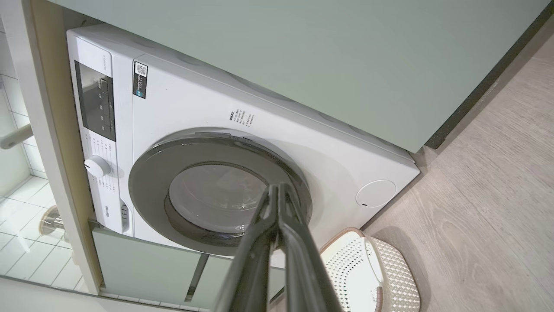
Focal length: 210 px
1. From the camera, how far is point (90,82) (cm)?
41.7 cm or so.
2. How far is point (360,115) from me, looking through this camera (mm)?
Approximately 450 mm.
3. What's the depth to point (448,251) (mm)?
It's roughly 449 mm from the lens.
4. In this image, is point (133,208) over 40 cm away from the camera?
Yep
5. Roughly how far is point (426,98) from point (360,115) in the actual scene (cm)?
I'd say 13.8 cm.
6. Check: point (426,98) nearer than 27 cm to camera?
Nope
